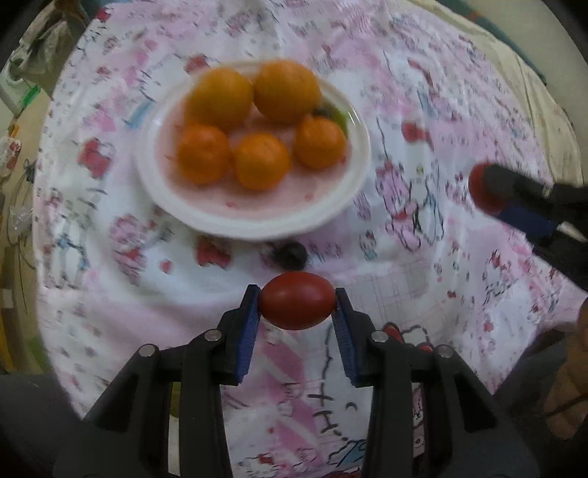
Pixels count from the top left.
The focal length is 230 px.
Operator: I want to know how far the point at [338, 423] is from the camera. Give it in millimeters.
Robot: Estimated at 117 millimeters.
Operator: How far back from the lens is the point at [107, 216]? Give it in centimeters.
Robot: 12.8 centimeters.
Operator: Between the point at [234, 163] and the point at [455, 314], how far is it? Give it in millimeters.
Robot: Straight line: 211 millimeters.
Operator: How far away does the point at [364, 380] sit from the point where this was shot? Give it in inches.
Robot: That's 2.5 inches.
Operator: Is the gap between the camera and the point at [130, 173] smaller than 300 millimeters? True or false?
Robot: True.
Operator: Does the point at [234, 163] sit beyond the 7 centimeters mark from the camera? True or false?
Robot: True.
